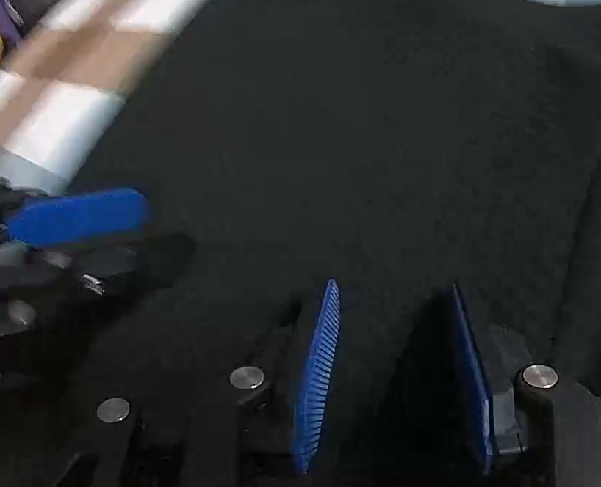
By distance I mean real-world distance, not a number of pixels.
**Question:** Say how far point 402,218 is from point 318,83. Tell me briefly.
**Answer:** Somewhere around 8.5 centimeters.

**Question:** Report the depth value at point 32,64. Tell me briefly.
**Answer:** Its depth is about 32.8 centimeters.

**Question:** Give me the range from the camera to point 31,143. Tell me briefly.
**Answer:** Around 26.8 centimeters.

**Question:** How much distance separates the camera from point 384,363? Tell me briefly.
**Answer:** That's 13.3 centimeters.

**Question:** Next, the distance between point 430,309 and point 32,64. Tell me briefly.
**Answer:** They're about 38.6 centimeters apart.

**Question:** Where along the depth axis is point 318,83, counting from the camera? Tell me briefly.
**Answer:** About 20.0 centimeters.

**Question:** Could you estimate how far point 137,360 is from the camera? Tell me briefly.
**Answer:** The depth is 15.6 centimeters.

